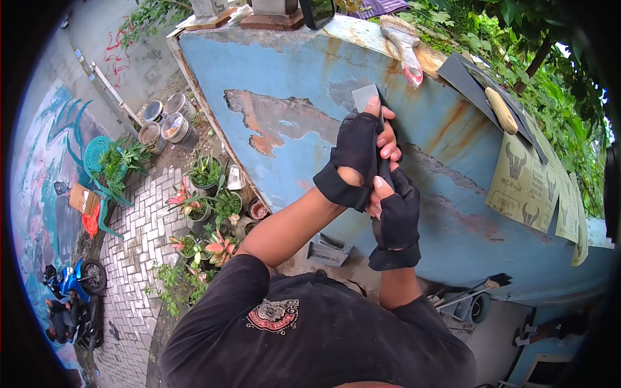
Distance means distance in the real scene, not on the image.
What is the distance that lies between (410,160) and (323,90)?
21.0cm

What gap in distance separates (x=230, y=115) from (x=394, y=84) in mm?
400

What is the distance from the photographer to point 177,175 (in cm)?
189.1

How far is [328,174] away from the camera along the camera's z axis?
269 mm

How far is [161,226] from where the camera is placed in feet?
5.459

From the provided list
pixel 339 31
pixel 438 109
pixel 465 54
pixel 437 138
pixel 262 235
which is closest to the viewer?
pixel 339 31

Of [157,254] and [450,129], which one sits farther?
[157,254]

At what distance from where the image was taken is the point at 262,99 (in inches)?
14.62

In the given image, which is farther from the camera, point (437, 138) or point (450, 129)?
point (437, 138)

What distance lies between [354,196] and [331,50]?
0.673ft

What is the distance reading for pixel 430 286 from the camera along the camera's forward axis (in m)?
1.466

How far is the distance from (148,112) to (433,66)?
3.052 m

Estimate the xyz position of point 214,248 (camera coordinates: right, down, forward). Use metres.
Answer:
(-0.757, 0.419, 1.304)

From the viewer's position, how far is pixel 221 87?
1.190ft

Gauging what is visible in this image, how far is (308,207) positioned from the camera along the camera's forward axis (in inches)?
11.64

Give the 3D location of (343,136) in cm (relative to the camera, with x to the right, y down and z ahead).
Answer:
(3.8, -7.5, 26.2)

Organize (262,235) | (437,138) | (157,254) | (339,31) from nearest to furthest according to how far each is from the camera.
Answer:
(339,31) < (437,138) < (262,235) < (157,254)

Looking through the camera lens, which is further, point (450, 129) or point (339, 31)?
point (450, 129)

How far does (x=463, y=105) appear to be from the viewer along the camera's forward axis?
0.653 feet

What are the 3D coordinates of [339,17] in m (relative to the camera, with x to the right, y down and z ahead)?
(0.038, -0.282, 0.226)

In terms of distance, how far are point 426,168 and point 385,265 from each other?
20.8cm

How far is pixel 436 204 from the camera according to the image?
44.0cm

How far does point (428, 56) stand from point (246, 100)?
0.369 meters
